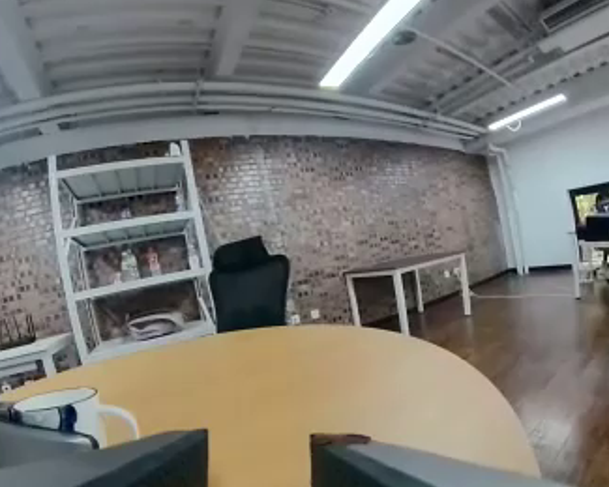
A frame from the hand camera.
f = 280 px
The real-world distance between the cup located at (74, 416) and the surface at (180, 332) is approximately 176cm.
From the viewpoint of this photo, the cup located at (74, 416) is 16cm away.
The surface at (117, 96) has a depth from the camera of 195cm.
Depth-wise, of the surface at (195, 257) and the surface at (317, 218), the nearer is the surface at (195, 257).
